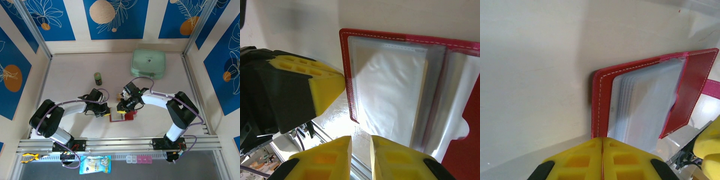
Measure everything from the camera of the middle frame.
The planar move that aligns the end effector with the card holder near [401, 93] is 27 millimeters right and 25 millimeters up.
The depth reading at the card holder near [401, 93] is 101 millimeters.
